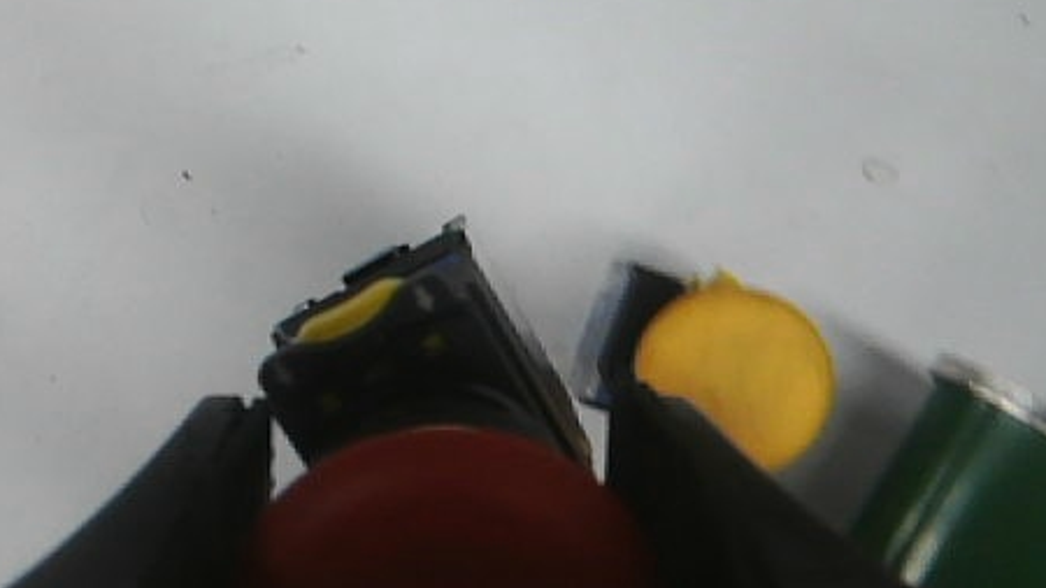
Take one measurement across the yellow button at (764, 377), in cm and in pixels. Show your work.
True size ≈ 3.7 cm
Edge pixels: (666, 307), (825, 420)
Size in pixels = sqrt((825 - 666)^2 + (420 - 307)^2) = 195 px
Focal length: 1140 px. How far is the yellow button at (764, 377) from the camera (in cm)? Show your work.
Depth = focal length * true size / size in pixels = 1140 * 3.7 / 195 = 21.6 cm
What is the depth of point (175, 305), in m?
0.282
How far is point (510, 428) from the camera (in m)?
0.128
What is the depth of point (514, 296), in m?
0.287
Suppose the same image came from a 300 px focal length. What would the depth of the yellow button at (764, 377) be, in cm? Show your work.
Depth = focal length * true size / size in pixels = 300 * 3.7 / 195 = 5.7 cm
